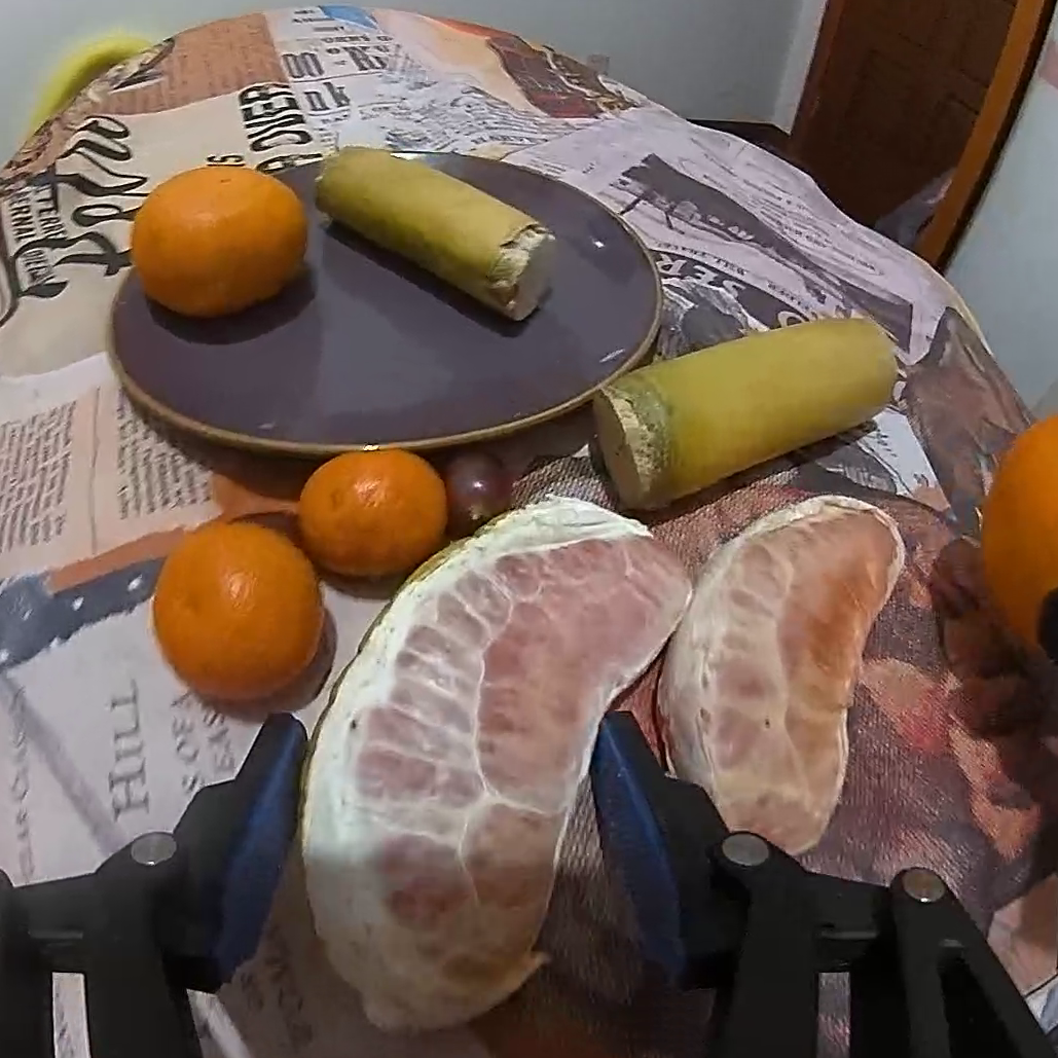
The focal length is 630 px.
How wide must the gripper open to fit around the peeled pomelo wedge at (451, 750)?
0.047 m
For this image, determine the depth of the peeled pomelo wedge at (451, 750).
0.106 m
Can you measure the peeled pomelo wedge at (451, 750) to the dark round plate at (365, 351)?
0.137 m
